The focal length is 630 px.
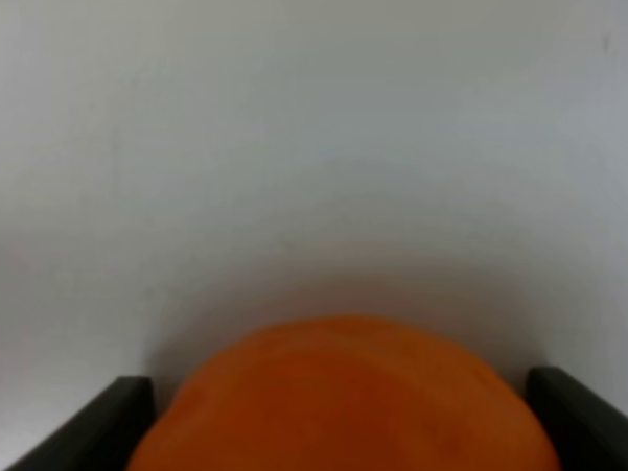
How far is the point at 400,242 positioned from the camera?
123mm

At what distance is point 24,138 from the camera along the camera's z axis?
123 millimetres

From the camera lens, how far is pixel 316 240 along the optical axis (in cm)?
12.3

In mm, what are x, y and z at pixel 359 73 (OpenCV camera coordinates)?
(9, -30, 118)

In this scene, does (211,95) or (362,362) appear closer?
(362,362)

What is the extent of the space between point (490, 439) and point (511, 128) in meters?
0.06

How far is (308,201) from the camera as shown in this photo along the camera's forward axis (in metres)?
0.12

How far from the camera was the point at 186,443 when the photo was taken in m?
0.09

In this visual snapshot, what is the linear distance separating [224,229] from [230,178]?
0.01 meters

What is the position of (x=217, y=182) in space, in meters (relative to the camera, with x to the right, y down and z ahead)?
(-0.019, -0.010, 0.122)

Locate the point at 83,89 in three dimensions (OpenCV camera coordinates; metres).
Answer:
(-0.044, -0.028, 0.121)

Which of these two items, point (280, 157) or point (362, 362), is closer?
point (362, 362)

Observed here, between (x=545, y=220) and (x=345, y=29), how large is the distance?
0.171ft

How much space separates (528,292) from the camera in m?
0.12

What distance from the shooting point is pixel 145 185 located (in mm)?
123

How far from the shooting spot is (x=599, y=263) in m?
0.12

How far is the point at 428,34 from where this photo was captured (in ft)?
0.38

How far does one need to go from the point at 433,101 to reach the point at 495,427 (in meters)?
0.06

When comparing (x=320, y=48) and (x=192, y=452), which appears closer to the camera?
(x=192, y=452)

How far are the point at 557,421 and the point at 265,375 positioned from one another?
6.0cm
